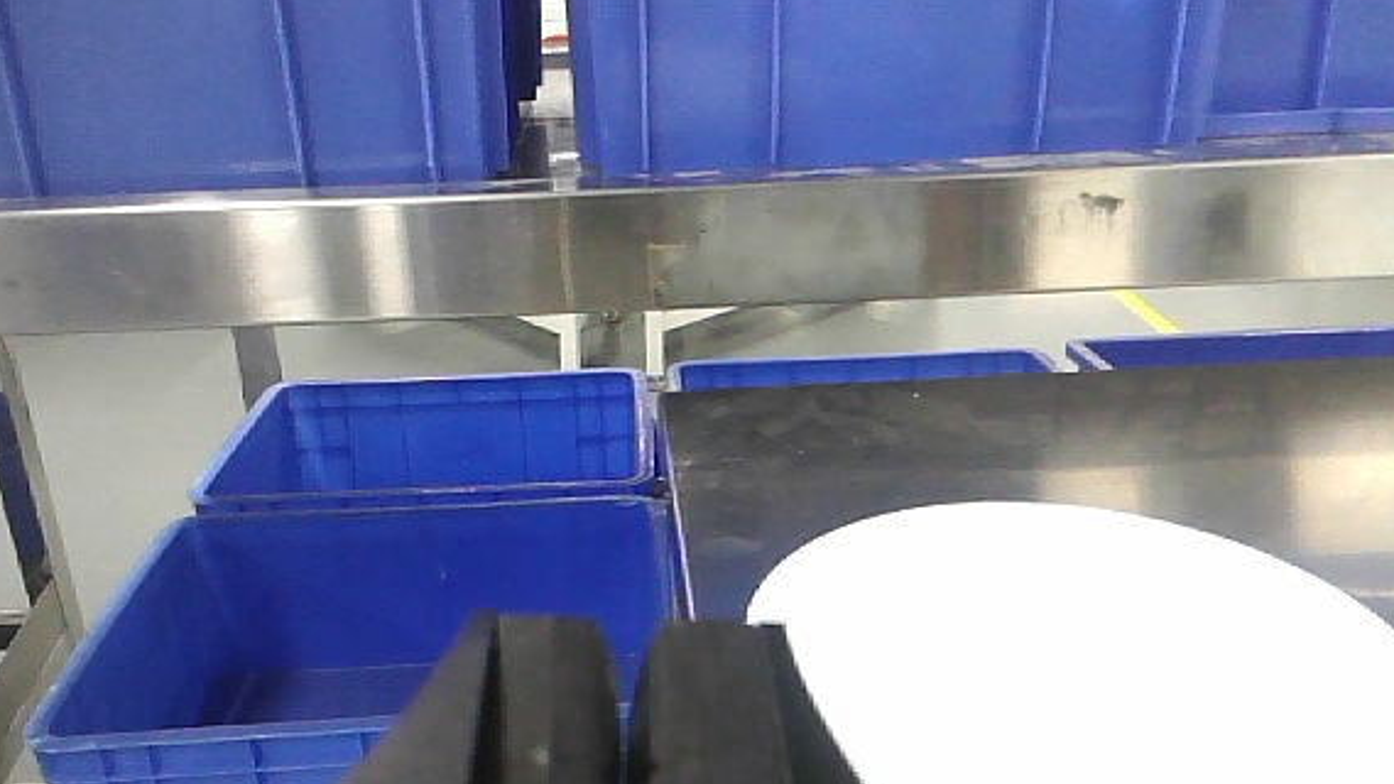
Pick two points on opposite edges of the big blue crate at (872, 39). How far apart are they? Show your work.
Physical size ≈ 31.5 cm
Opposite edges: (572, 39), (1216, 39)
Size in pixels = 1216 - 572 = 644 px
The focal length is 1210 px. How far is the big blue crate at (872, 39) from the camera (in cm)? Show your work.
Distance = focal length · physical size / size in pixels = 1210 · 31.5 / 644 = 59.2 cm
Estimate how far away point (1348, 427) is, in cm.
54.1
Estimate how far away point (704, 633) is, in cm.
10.9
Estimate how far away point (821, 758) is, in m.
0.093
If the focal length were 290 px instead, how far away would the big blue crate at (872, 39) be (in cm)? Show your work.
Distance = focal length · physical size / size in pixels = 290 · 31.5 / 644 = 14.2 cm
